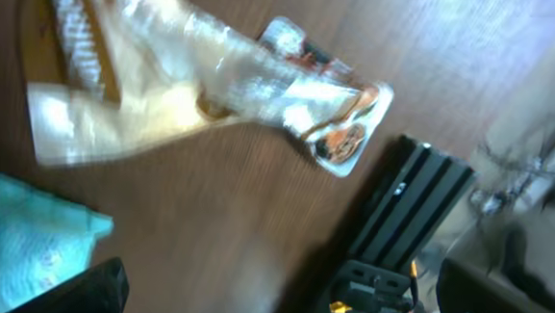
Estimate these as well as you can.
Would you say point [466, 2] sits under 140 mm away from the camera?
no
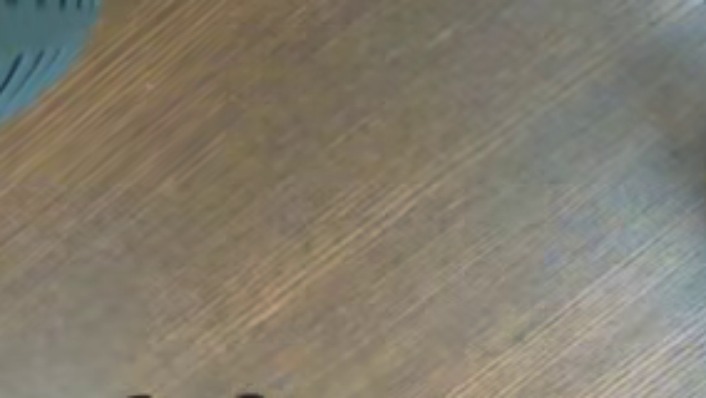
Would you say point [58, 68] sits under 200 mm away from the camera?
no
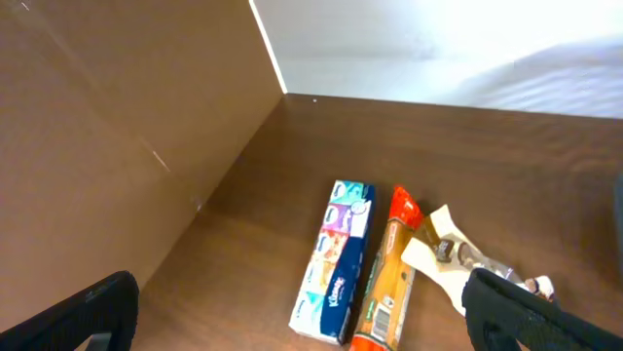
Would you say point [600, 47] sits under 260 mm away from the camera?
no
